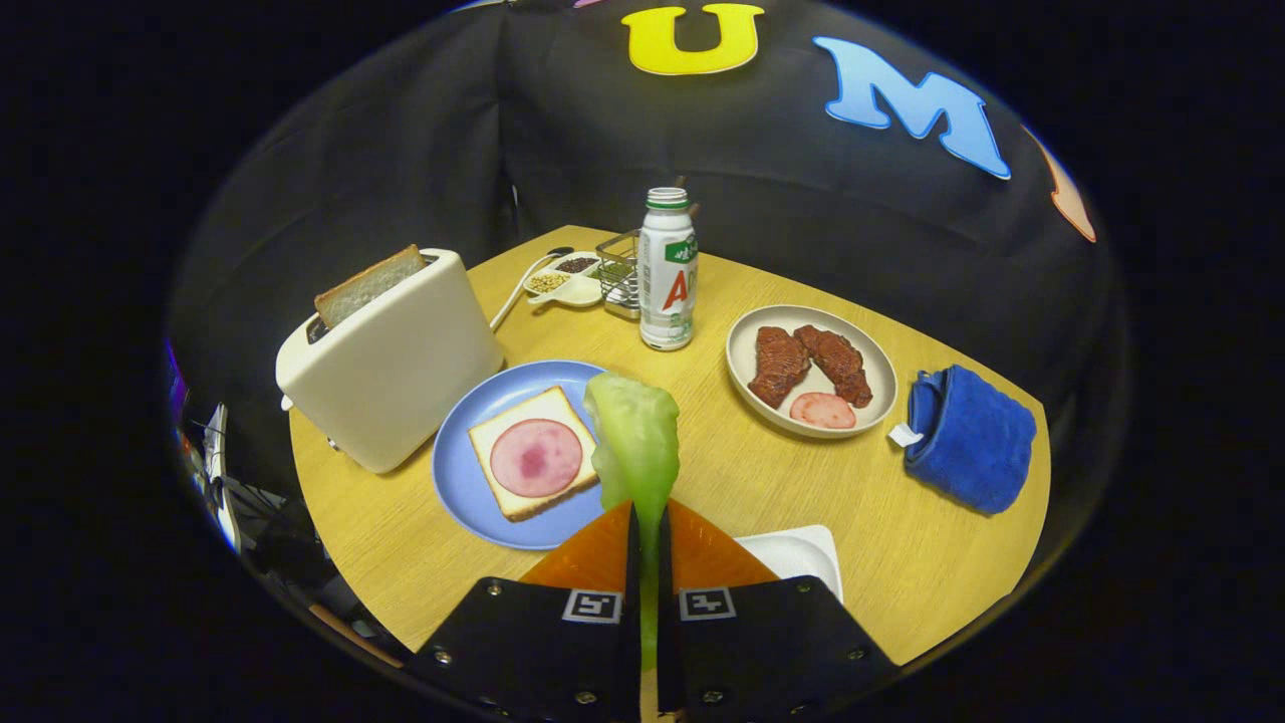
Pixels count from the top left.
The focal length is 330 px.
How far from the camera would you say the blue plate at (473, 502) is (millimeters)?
229 millimeters.
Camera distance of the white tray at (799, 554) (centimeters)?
19.6 centimeters.
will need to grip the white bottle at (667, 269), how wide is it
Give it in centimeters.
5.9 centimeters.
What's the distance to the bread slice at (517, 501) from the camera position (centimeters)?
22.3 centimeters.
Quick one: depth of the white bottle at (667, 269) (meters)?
0.304 meters.
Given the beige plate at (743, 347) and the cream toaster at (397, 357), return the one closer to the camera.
The cream toaster.
